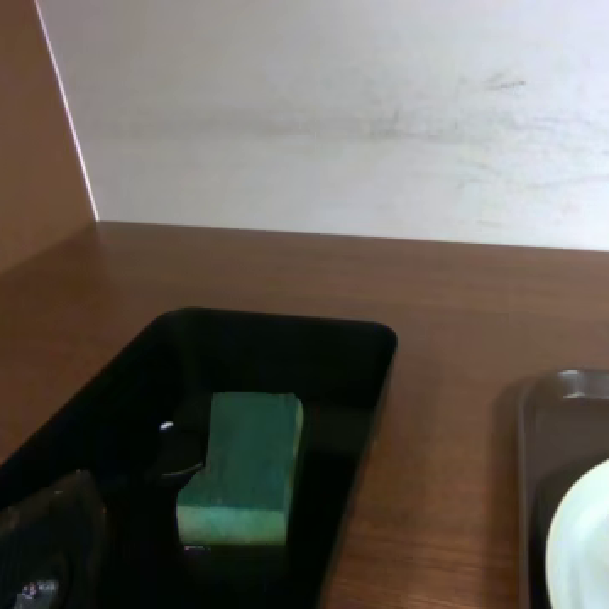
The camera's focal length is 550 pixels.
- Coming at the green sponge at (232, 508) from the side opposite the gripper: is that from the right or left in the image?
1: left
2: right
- 1
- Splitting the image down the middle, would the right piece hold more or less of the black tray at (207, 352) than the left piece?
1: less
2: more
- 1
